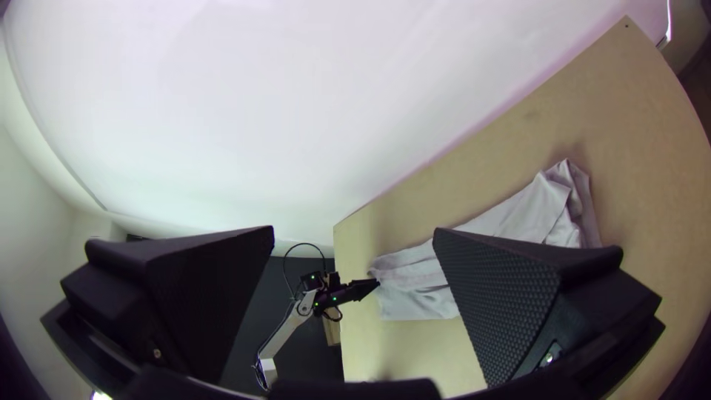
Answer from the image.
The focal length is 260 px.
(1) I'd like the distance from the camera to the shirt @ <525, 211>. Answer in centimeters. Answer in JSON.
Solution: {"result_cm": 37.8}
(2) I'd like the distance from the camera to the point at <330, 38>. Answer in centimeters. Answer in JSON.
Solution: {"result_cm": 32.5}
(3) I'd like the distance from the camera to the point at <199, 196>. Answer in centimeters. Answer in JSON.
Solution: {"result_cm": 75.9}
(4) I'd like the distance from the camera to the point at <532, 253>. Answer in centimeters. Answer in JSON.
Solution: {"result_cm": 5.0}
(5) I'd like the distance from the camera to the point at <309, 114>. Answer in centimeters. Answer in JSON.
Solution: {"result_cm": 46.5}
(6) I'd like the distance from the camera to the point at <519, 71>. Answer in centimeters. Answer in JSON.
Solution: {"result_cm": 37.5}
